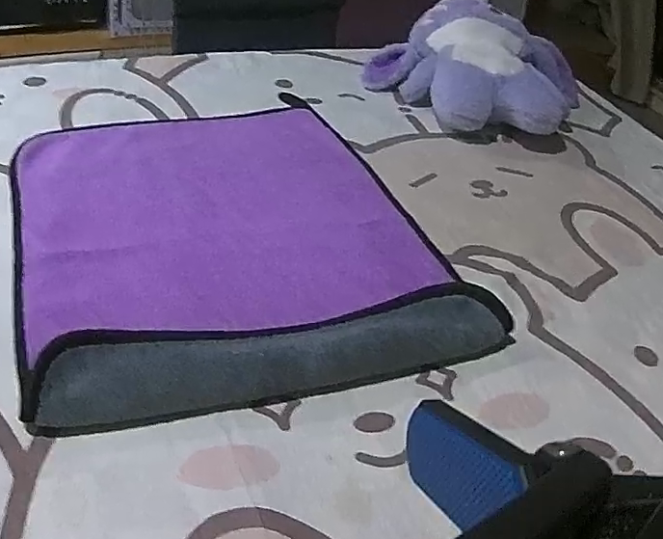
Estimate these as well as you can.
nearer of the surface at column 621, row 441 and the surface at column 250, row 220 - The surface at column 621, row 441.
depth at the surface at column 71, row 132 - 59.8cm.
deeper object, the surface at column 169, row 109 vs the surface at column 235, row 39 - The surface at column 235, row 39.
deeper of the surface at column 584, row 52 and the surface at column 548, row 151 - The surface at column 584, row 52.
